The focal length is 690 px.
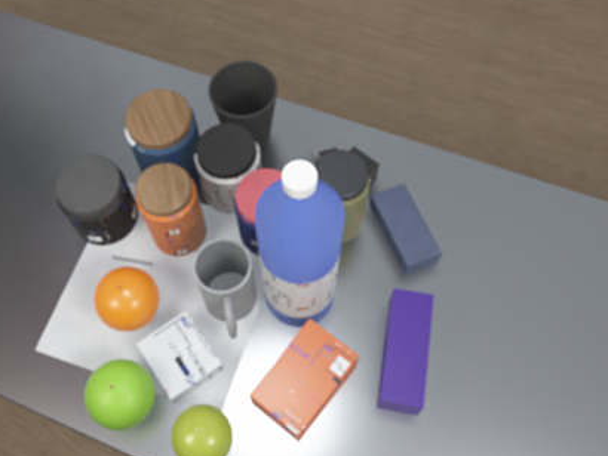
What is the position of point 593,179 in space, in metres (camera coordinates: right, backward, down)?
(0.715, -1.780, -0.120)

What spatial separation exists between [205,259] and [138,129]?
0.18 m

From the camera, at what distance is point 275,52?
1946 millimetres

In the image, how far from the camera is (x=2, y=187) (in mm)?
955

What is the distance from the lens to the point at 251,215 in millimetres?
817

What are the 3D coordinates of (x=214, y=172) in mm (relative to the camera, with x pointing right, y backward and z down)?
(-110, -841, -68)

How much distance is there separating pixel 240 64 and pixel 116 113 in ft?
0.72

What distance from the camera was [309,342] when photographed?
80.7 cm

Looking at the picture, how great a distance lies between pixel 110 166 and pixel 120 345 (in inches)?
8.87

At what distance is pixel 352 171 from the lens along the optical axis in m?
0.82

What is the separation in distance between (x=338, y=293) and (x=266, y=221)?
0.867 ft

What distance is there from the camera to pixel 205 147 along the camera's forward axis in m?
0.85

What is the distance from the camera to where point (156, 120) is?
833 mm

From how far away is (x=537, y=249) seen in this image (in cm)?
92.3

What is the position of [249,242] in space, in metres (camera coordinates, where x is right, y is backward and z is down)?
(-0.069, -0.878, 0.018)

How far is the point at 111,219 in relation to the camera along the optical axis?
85.9 centimetres
